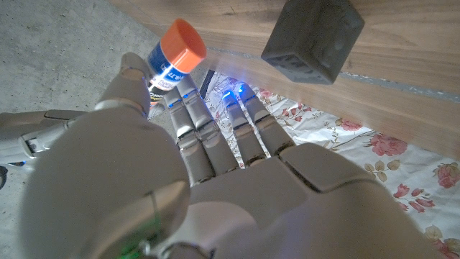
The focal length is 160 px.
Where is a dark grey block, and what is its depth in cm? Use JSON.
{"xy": [312, 36], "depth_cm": 12.8}
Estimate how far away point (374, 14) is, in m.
0.128
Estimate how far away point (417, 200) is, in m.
0.328
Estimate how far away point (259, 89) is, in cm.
63.7
